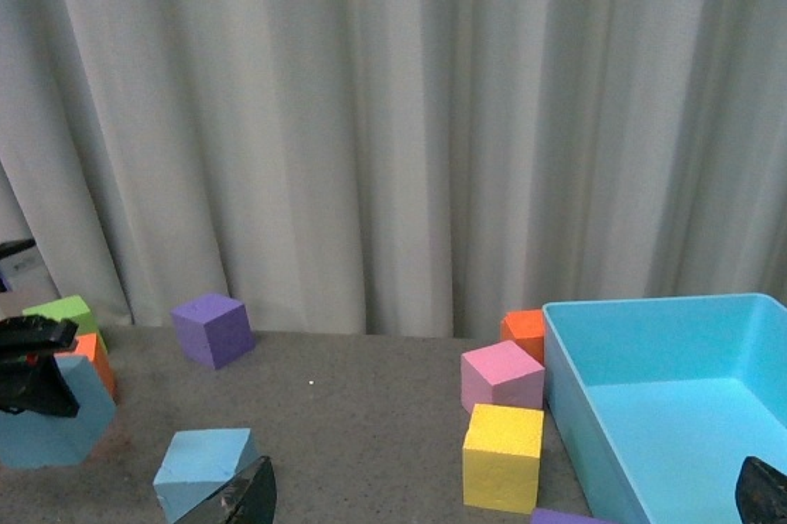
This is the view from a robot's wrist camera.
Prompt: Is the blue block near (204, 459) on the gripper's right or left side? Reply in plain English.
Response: The side of the gripper that the blue block near (204, 459) is on is the left.

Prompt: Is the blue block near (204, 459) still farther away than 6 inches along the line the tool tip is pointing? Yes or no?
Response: Yes

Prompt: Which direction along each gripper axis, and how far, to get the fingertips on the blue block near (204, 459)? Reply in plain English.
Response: In the gripper frame, the offset from the fingertips to the blue block near (204, 459) is 7.6 inches left, 8.5 inches down and 9.7 inches forward.

